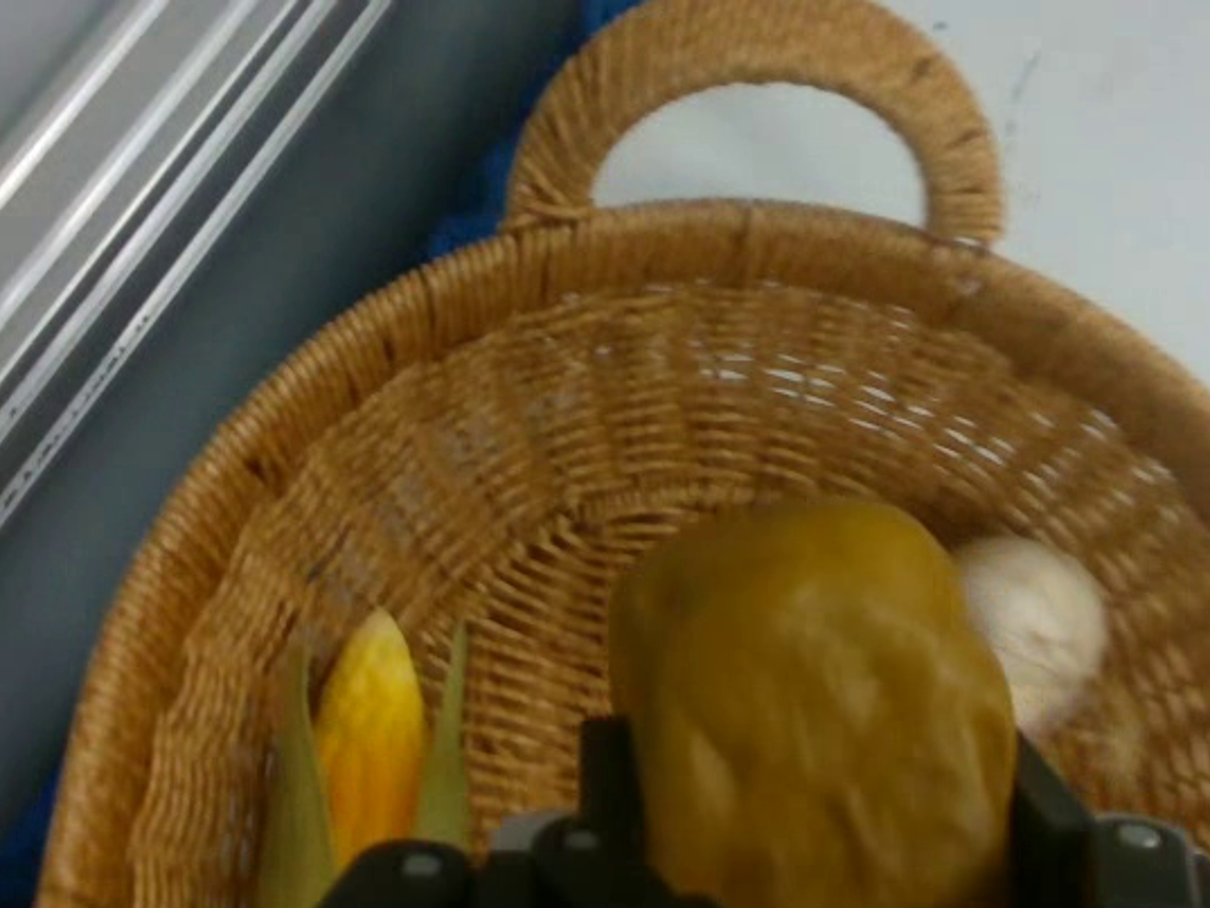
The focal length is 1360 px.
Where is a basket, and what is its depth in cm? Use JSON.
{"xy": [589, 381], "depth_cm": 34.6}
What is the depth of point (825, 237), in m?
0.326
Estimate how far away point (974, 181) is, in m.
0.307
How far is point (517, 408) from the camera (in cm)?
34.5
